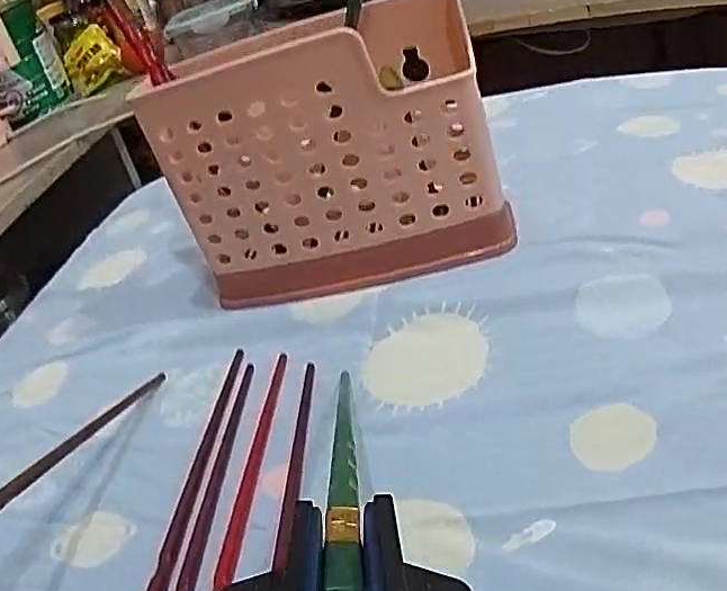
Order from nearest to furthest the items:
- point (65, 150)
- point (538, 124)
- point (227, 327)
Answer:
point (227, 327)
point (538, 124)
point (65, 150)

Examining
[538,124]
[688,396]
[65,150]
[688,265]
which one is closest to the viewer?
[688,396]

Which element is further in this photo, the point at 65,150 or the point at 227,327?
the point at 65,150

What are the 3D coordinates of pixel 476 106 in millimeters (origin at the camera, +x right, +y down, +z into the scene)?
(60, -100, 357)

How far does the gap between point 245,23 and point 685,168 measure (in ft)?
2.649

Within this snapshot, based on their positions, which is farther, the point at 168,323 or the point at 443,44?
the point at 168,323

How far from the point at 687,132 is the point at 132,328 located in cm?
41.4

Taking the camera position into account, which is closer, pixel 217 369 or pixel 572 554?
pixel 572 554

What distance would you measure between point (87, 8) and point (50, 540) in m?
1.135

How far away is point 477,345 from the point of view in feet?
1.088

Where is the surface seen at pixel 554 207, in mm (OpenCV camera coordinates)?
(117, -55, 417)

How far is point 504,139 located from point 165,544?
0.394m

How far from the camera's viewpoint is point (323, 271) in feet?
1.346

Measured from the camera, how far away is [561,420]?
27.7cm

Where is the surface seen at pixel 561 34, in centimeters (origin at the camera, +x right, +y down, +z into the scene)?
(26.1, -34.9, 85.6)

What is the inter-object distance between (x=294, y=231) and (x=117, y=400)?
14.2 cm

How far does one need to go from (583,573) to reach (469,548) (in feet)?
0.143

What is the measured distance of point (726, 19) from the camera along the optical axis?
81.1cm

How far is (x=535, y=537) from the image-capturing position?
0.234 m

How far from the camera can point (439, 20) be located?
1.247 ft

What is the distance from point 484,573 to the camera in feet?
0.746

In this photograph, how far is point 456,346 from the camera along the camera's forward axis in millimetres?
335

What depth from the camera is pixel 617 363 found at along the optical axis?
29.3 cm
